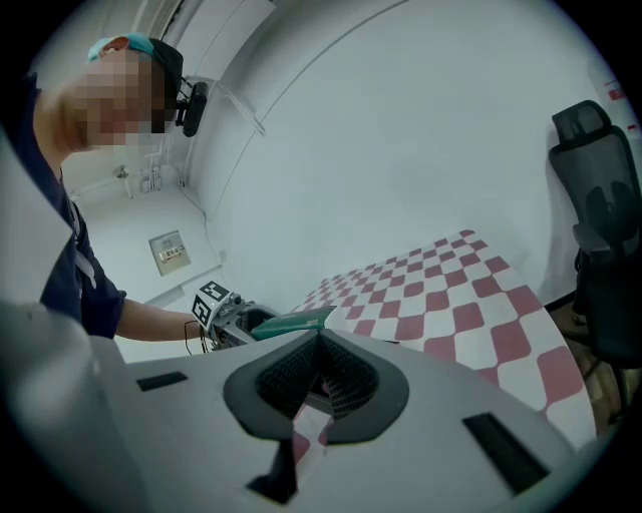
Q: Measure the straight-line distance from the surface at (296,341) to the surface at (230,226). Answer in inches. A rough figure will do.
A: 77 in
Q: What is the true 3D distance from the surface at (385,187) to the surface at (378,314)? Answer in inches. A rough figure will do.
A: 25 in
Q: Give me the direct distance from the surface at (226,284) to the surface at (262,146). Answer in inches. A rough figure will do.
A: 76 in
Q: Is the surface at (262,146) nearer than 20 in to the camera or not? Write 1 for yes and 0 for no.
A: 0
Q: How far back from the lens is the surface at (230,226)? Answer in inches. A rough figure will do.
A: 66 in
Q: Tell me the distance from the camera to the surface at (226,284). Answer in inches. A rough figure will do.
A: 81 in
Q: How far from the camera would you say the surface at (378,314) is? Answer in inches. A rough figure will do.
A: 18 in
Q: What depth does the camera see the surface at (398,289) at? Answer in inches. A rough figure will do.
A: 20 in
